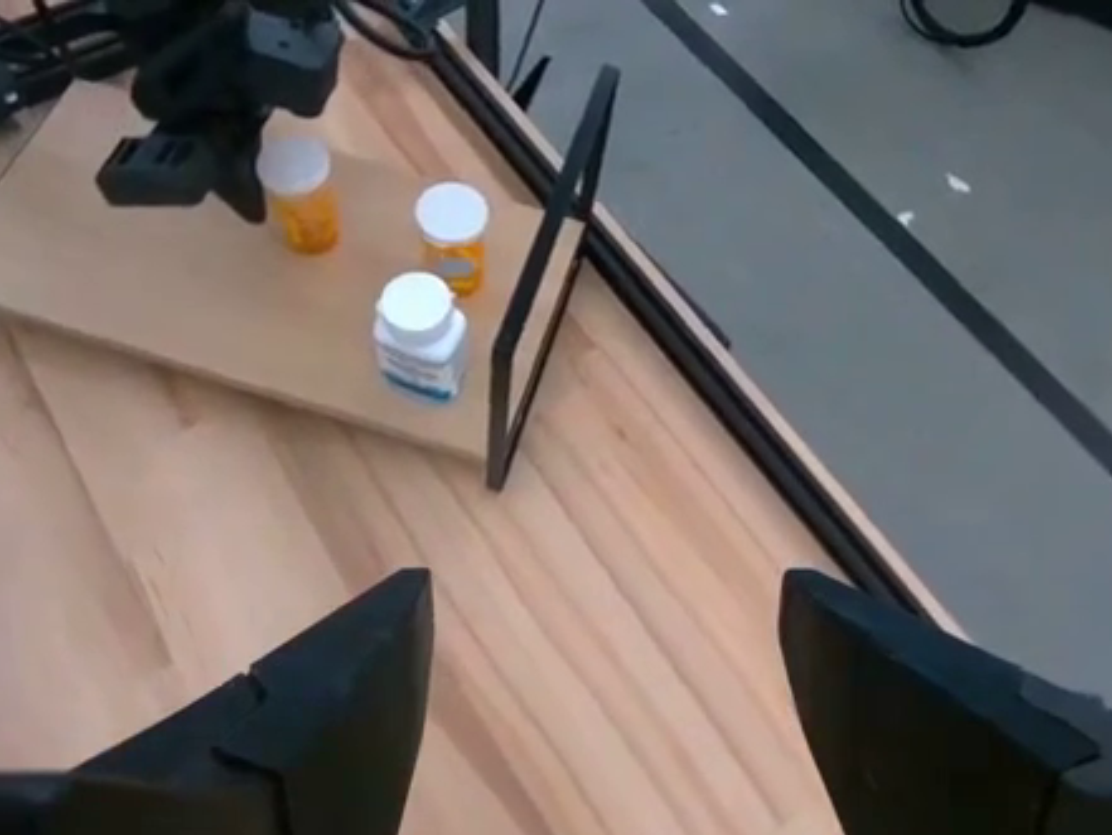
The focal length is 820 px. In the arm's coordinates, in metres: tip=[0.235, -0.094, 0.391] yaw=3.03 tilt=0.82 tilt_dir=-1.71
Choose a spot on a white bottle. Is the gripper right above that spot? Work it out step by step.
White bottle: pixel (419, 331)
Spot straight below the gripper: (531, 798)
Error right in the picture ~ -0.068 m
Error up in the picture ~ 0.229 m
Picture right, in the arm's axes = (cos(yaw), sin(yaw)) = (cos(3.03), sin(3.03)) = (-0.994, 0.111)
Picture up, in the arm's axes = (-sin(yaw), cos(yaw)) = (-0.111, -0.994)
Move = error right * picture right + error up * picture up = -0.068 * (-0.994, 0.111) + 0.229 * (-0.111, -0.994) = (0.042, -0.235) m
New position = tip + move = (0.235, -0.094) + (0.042, -0.235) = (0.277, -0.329) m
Distance to move = sqrt(0.042**2 + (-0.235)**2) = 0.239 m
Lined up (within 0.02 m)? 0.239 >= 0.02, so no
